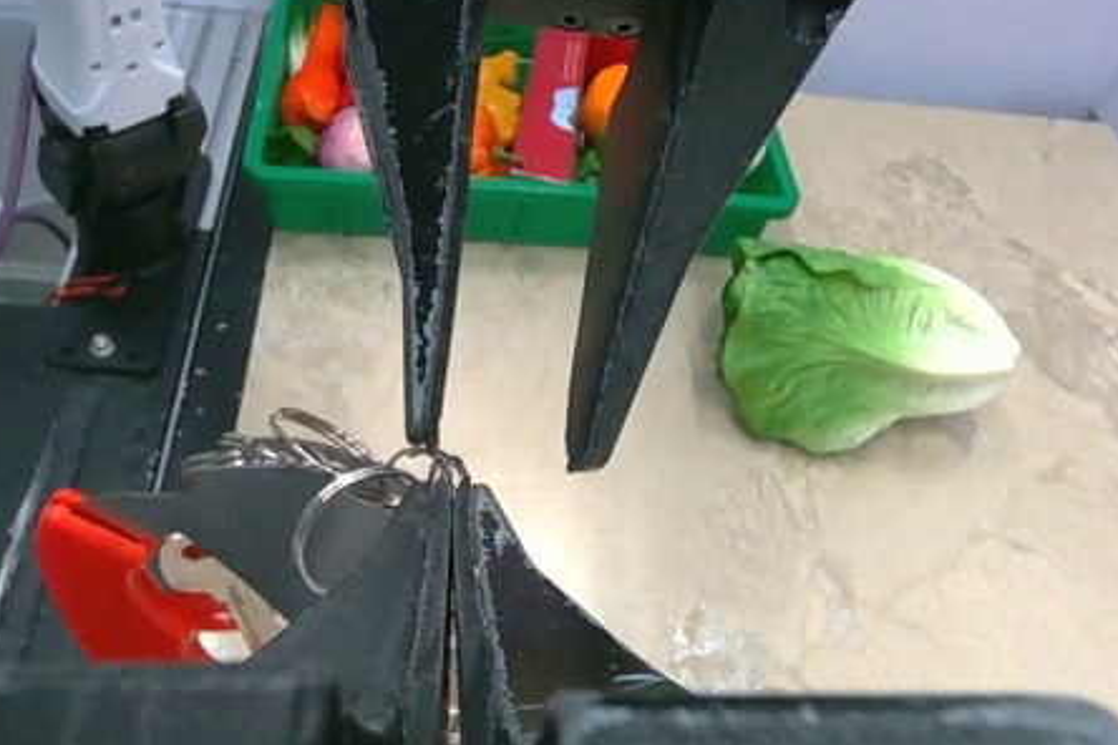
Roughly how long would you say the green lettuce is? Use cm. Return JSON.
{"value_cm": 16.8}
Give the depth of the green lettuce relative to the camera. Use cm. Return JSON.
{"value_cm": 57.3}
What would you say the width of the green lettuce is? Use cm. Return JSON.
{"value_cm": 11.6}
